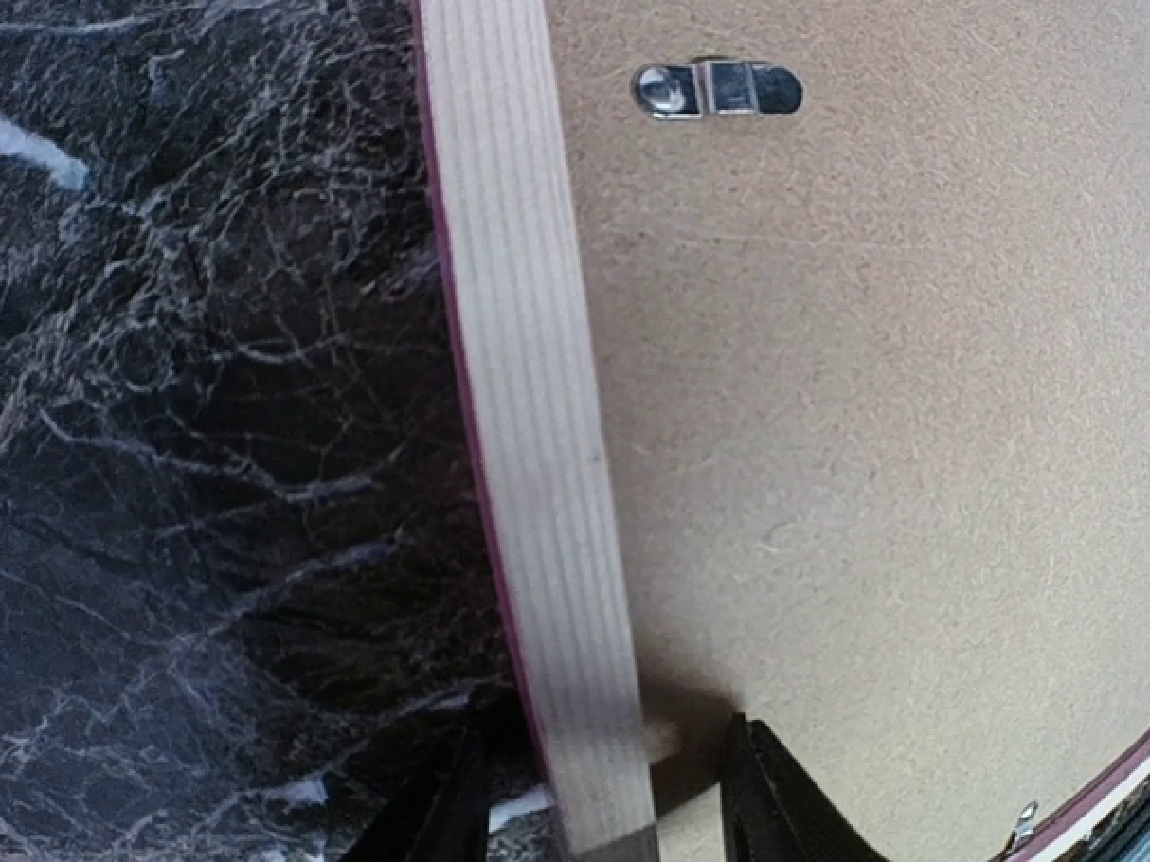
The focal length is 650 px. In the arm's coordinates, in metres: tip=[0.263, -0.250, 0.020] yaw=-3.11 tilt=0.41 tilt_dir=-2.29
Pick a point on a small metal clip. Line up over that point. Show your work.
Small metal clip: at (705, 86)
Spot straight below the gripper: (605, 754)
Error right in the picture ≈ 0.015 m
Error up in the picture ≈ 0.099 m
Picture right, in the arm's axes = (cos(yaw), sin(yaw)) = (cos(-3.11), sin(-3.11)) = (-1.000, -0.032)
Picture up, in the arm's axes = (-sin(yaw), cos(yaw)) = (0.032, -1.000)
Move = error right × picture right + error up × picture up = 0.015 × (-1.000, -0.032) + 0.099 × (0.032, -1.000) = (-0.012, -0.099) m
New position = tip + move = (0.263, -0.250) + (-0.012, -0.099) = (0.251, -0.349) m
Length of the move = √((-0.012)² + (-0.099)²) = 0.100 m
Lined up before the move (within 0.02 m)? 0.100 ≥ 0.02, so no
